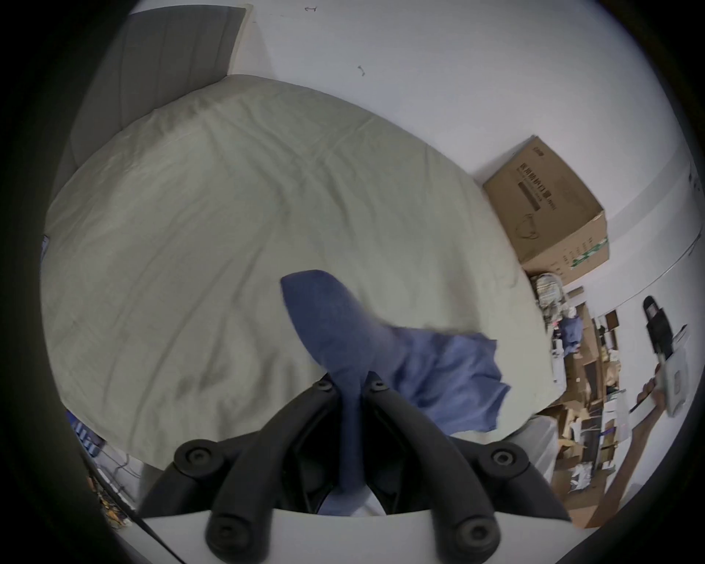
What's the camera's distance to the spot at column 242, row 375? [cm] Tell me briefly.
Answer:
Roughly 18.3 centimeters.
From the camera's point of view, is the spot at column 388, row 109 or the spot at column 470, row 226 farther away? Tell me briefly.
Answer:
The spot at column 388, row 109 is farther.
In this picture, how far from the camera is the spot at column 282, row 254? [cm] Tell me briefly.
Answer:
It's 26.3 centimeters away.
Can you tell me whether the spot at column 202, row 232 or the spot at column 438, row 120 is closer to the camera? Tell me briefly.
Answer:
Pretty sure it's the spot at column 202, row 232.
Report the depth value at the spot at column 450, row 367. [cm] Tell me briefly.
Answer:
The camera is 27.8 centimeters from the spot at column 450, row 367.
